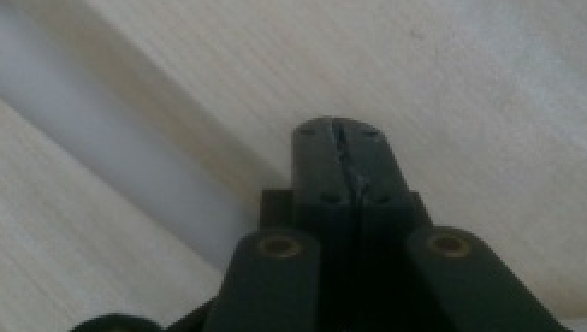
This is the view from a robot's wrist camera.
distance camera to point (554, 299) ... 12.2cm
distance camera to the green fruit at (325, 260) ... no green fruit visible
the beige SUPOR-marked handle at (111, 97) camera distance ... no beige SUPOR-marked handle in this image
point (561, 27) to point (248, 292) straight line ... 9.5cm
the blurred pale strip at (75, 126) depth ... 12.3cm
